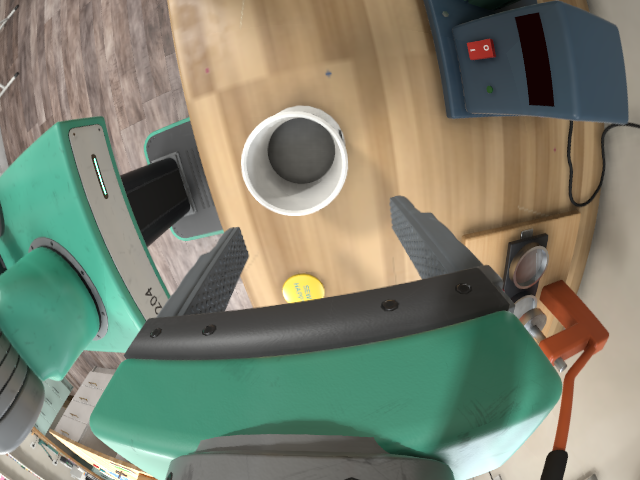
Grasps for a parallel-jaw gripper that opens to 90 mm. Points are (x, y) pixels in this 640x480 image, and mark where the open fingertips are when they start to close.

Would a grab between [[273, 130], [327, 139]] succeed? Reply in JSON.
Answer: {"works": false, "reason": "too_narrow"}

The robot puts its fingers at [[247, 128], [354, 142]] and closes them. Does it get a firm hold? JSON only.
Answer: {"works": true}

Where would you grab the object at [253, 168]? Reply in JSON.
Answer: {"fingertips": [[264, 131], [337, 169]]}

